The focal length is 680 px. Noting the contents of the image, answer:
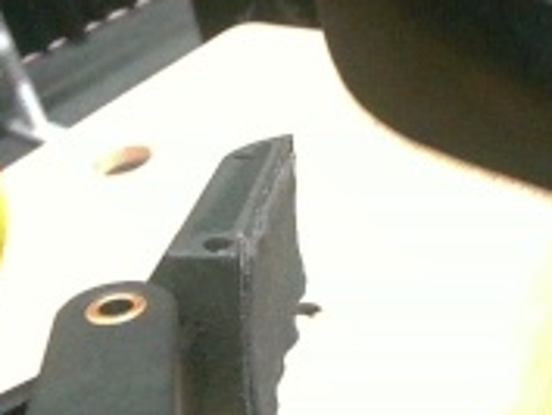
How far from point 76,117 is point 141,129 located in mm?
1509

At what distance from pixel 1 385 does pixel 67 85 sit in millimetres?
1952

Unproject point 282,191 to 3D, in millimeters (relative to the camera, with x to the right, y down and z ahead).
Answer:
(1, -2, 96)

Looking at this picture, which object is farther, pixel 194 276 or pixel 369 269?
pixel 369 269

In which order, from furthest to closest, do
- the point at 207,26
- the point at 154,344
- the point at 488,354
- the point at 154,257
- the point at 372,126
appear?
the point at 207,26 → the point at 372,126 → the point at 154,257 → the point at 488,354 → the point at 154,344

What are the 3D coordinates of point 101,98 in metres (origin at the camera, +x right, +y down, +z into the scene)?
(-0.511, -0.328, 2.094)

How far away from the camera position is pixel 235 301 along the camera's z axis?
7.7 cm

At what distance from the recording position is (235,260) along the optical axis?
0.07 metres

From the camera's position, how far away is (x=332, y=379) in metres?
0.34

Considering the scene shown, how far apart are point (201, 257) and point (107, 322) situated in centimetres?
1.2

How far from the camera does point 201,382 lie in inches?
3.18

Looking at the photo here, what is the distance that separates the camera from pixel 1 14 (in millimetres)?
2264

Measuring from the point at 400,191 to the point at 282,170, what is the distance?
0.36m

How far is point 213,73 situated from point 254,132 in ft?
0.43

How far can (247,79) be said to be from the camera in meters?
0.63

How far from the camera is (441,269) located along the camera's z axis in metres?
0.38

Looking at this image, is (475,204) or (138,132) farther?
(138,132)

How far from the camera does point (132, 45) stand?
2380mm

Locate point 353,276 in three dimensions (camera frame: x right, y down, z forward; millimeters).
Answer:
(46, 39, 392)

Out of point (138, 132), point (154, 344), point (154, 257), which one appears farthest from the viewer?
point (138, 132)

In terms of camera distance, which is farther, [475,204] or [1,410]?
[475,204]

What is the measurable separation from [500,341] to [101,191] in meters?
0.32

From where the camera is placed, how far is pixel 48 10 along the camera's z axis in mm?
2379
